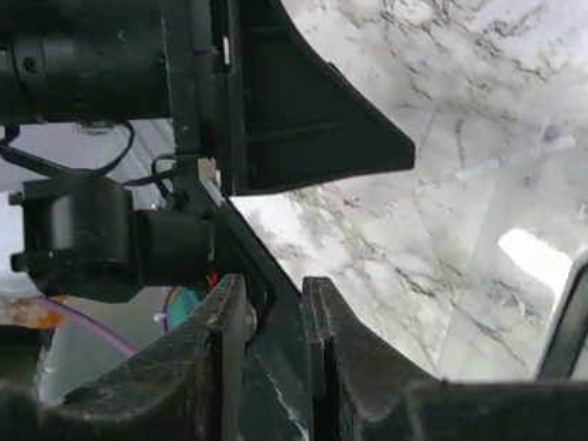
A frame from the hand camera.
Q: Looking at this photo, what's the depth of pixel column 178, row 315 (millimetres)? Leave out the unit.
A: 515
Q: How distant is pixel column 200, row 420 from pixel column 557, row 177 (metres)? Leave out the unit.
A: 0.21
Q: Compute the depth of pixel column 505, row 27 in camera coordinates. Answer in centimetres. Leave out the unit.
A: 27
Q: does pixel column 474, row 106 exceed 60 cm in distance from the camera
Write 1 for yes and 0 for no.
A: 0
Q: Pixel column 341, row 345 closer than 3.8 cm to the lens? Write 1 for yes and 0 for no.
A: 0
